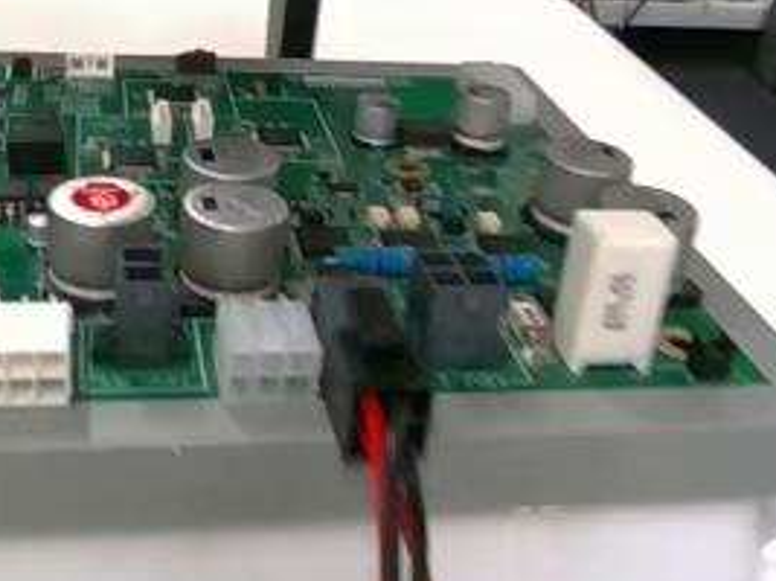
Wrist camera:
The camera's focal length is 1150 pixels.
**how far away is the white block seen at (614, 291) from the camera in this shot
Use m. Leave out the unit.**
0.18

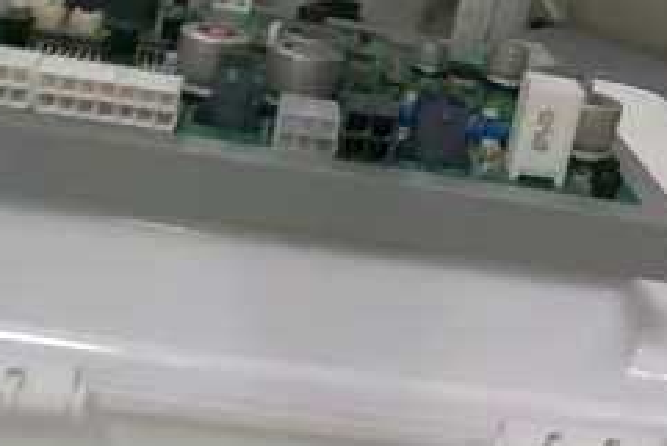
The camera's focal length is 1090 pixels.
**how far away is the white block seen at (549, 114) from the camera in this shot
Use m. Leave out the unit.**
0.26

